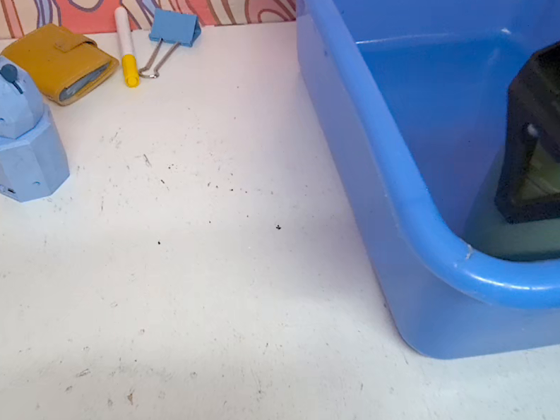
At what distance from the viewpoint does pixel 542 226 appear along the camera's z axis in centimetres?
24.3

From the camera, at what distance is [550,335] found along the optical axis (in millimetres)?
285

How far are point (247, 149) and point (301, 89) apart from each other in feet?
0.33

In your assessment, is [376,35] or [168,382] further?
[376,35]

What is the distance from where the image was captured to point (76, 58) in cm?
46.1

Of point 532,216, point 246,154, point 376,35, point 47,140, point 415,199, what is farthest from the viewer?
point 376,35

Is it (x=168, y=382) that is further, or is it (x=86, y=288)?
(x=86, y=288)

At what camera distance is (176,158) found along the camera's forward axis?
410mm

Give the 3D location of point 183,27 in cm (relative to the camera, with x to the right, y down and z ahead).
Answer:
(-10.8, -18.6, 51.9)

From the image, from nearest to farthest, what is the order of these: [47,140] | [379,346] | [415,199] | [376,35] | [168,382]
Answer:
[415,199] < [168,382] < [379,346] < [47,140] < [376,35]

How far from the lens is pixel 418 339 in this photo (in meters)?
0.29

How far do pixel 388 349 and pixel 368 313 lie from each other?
26mm

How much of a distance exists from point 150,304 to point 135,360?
3.9 centimetres

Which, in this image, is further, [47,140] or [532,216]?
[47,140]

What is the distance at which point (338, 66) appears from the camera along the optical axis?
28.9cm

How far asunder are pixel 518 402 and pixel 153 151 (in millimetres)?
320

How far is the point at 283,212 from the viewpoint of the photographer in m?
0.38

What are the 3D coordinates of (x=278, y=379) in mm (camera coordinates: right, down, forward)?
(-2, 98, 290)

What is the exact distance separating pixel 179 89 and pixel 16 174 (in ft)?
0.60

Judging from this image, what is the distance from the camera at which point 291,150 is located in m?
0.42

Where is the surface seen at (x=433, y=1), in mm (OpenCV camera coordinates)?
(153, -199, 514)

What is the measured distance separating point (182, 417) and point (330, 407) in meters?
0.09

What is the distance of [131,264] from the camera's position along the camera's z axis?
13.26 inches
